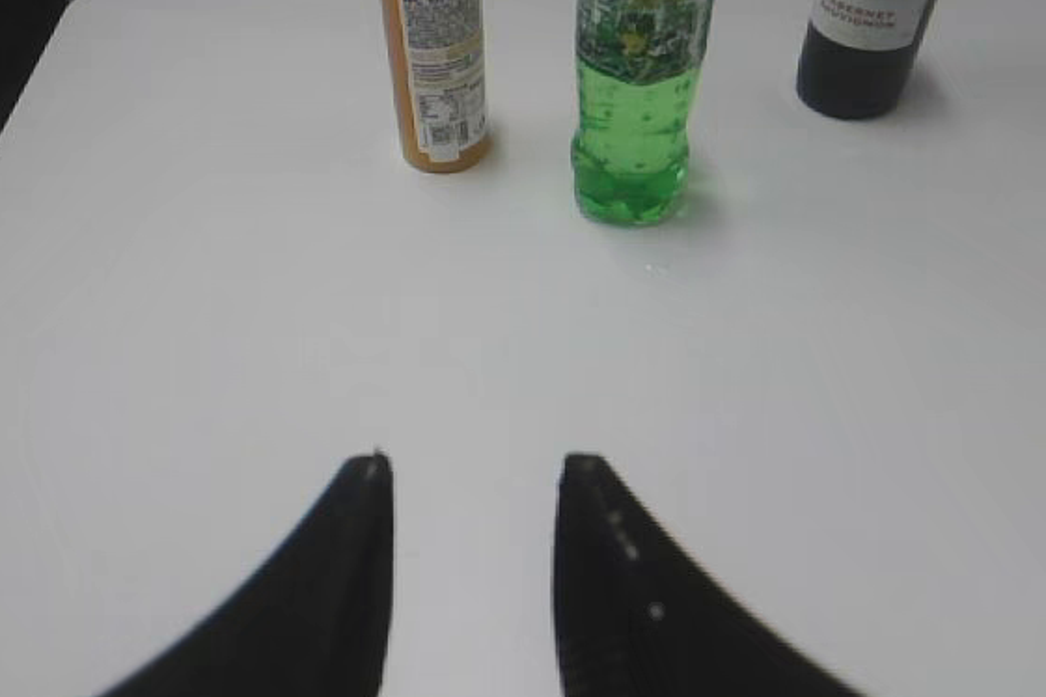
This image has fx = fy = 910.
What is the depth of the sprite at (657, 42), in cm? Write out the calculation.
Physical size ~ 5.6 cm
Opposite edges: (575, 37), (706, 45)
Size in the image = sqrt((706 - 575)**2 + (45 - 37)**2) = 131 px
Distance from the camera = focal length * physical size / size in the image = 910 * 5.6 / 131 = 38.9 cm
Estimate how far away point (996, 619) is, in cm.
32.8
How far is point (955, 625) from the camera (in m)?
0.328
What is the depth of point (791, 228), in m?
0.465
